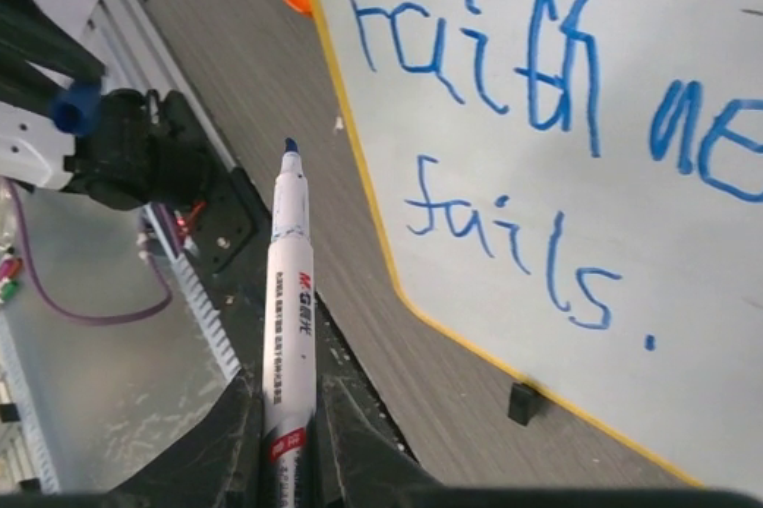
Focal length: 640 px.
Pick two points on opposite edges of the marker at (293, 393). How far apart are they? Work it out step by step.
Actual size ~ 1.0 cm
Edges: (262, 393), (317, 393)
Size in the image = 317 - 262 = 55 px
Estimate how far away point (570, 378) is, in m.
0.341
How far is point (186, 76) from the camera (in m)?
0.650
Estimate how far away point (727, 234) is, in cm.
20.3
